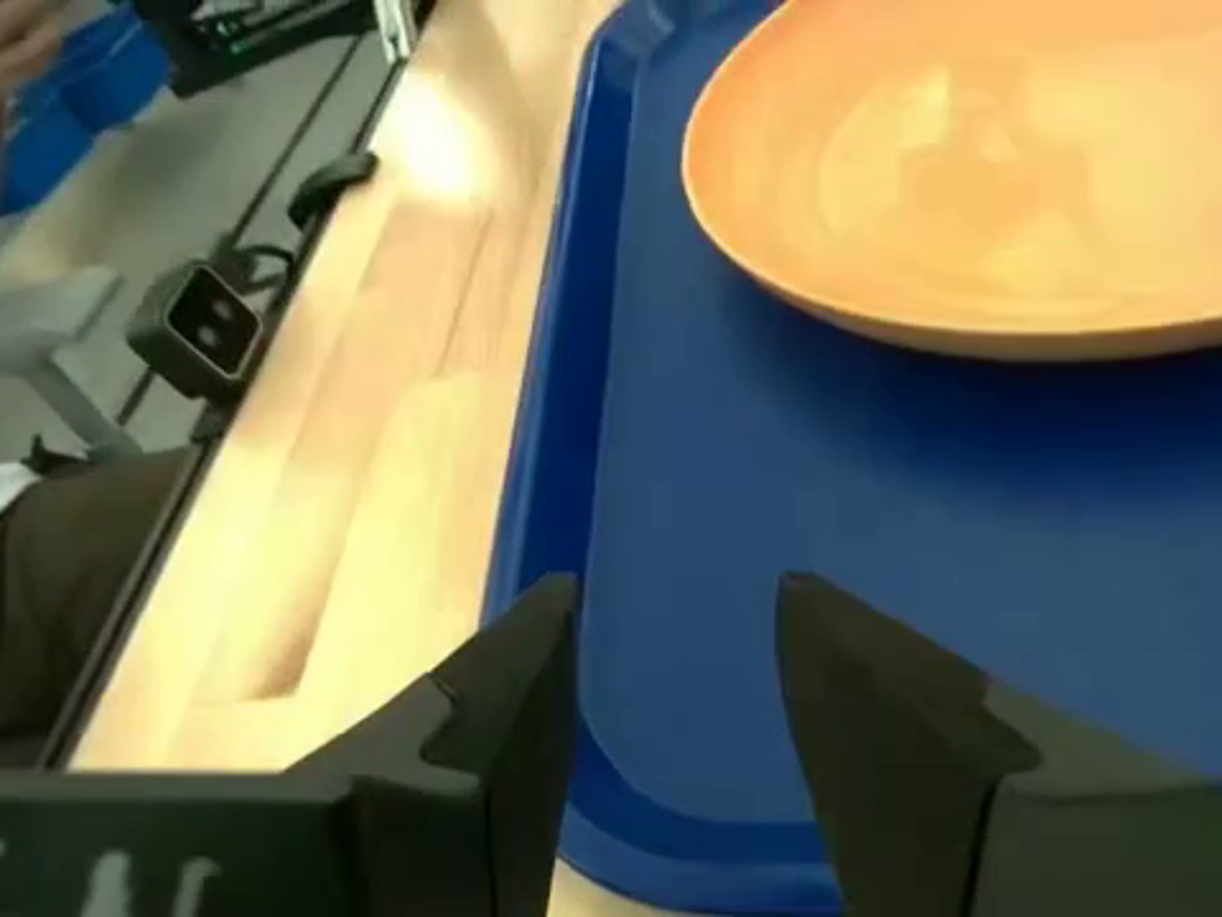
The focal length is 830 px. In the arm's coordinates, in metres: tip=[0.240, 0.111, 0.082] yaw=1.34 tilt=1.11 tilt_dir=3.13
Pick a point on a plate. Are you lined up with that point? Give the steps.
Plate: pixel (1024, 179)
Going straight down, the gripper lands at: (824, 816)
Offset right in the picture ≈ 0.094 m
Offset up in the picture ≈ 0.170 m
Picture right, in the arm's axes = (cos(yaw), sin(yaw)) = (cos(1.34), sin(1.34)) = (0.229, 0.973)
Picture up, in the arm's axes = (-sin(yaw), cos(yaw)) = (-0.973, 0.229)
Move = offset right · picture right + offset up · picture up = 0.094 · (0.229, 0.973) + 0.170 · (-0.973, 0.229) = (-0.144, 0.130) m
New position = tip + move = (0.240, 0.111) + (-0.144, 0.130) = (0.096, 0.241) m
Distance to move = √((-0.144)² + 0.130²) = 0.194 m
Lined up (within 0.02 m)? 0.194 ≥ 0.02, so no
